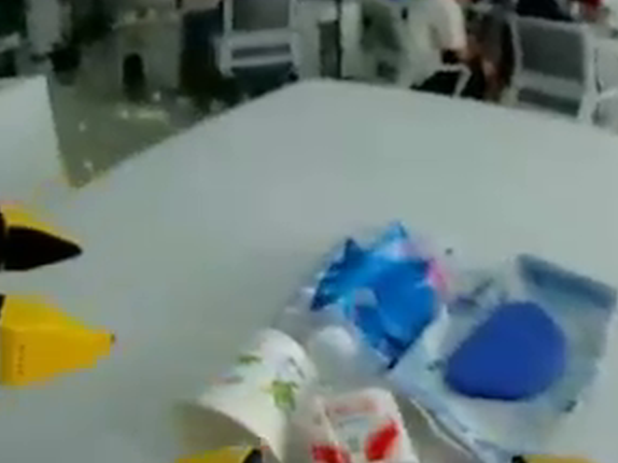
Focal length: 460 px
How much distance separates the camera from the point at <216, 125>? 80 cm.
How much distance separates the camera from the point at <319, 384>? 26 cm.
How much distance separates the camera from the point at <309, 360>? 27 cm.
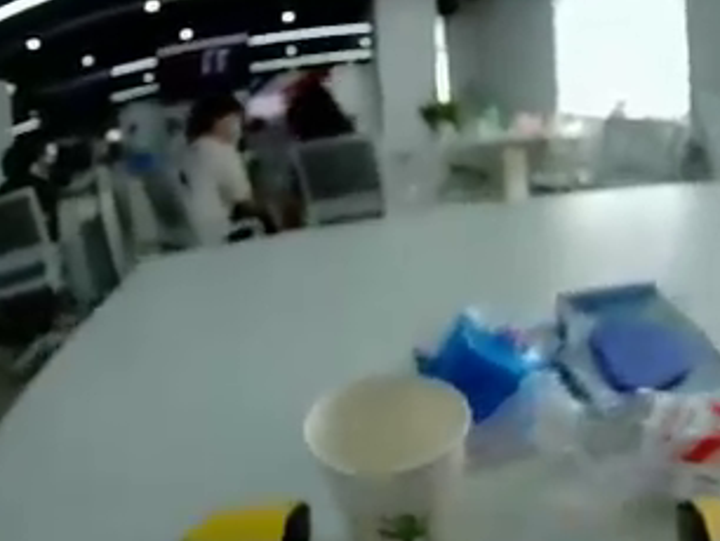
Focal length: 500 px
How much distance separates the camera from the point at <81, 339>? 59 cm.
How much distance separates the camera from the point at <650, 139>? 229 cm.
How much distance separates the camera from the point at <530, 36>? 445 cm.
